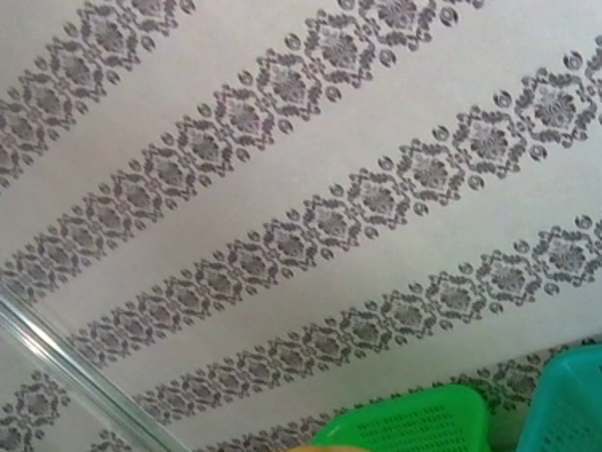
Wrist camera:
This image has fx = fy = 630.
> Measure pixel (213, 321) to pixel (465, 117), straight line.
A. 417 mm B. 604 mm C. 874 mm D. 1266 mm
A. 417 mm
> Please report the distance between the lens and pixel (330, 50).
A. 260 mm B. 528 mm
B. 528 mm
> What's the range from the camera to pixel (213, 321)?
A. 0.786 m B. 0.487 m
A. 0.786 m
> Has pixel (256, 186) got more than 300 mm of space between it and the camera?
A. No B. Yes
B. Yes
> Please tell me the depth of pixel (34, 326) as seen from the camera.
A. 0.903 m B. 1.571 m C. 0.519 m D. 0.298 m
A. 0.903 m
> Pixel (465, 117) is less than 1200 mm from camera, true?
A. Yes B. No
A. Yes
